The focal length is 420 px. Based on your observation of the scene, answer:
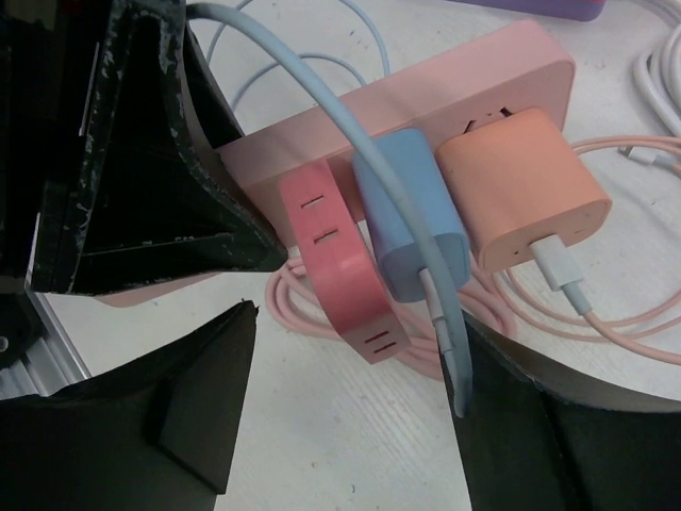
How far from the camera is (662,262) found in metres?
0.252

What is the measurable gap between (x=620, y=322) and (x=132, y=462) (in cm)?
27.4

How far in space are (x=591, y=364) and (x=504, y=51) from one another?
0.205 m

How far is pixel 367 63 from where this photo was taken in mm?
319

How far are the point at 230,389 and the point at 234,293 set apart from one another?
0.211m

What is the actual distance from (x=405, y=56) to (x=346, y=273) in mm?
264

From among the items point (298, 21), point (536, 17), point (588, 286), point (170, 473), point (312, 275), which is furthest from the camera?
point (298, 21)

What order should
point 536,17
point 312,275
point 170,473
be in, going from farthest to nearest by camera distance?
1. point 536,17
2. point 312,275
3. point 170,473

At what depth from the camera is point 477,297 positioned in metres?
0.265

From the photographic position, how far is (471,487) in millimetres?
108

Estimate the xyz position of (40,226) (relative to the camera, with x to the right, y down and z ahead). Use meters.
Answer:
(-0.075, -0.009, 0.101)

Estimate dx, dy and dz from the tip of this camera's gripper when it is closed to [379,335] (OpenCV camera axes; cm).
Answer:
(1.0, 0.3, -3.1)

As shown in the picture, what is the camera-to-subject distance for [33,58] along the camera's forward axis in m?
0.083

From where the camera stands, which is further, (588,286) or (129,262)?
(588,286)

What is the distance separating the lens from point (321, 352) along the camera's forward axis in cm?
30.0

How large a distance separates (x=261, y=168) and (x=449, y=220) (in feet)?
0.219

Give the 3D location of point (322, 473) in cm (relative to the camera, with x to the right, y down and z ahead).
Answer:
(-1.8, 14.7, 29.0)

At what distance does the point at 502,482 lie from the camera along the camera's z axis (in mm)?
86

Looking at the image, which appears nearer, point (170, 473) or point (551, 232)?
point (170, 473)

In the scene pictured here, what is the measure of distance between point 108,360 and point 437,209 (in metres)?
0.337

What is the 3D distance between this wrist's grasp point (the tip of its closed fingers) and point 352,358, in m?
0.153

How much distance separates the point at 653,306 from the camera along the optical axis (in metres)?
0.251

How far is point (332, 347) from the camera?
0.980 feet

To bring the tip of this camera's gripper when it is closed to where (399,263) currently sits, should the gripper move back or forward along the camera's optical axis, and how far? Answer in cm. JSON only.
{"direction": "back", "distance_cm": 3.0}

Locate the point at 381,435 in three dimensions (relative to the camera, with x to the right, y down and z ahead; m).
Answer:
(0.022, 0.118, 0.283)

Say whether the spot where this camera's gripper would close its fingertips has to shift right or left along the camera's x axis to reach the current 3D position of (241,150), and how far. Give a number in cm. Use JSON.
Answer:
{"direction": "left", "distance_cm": 3.7}
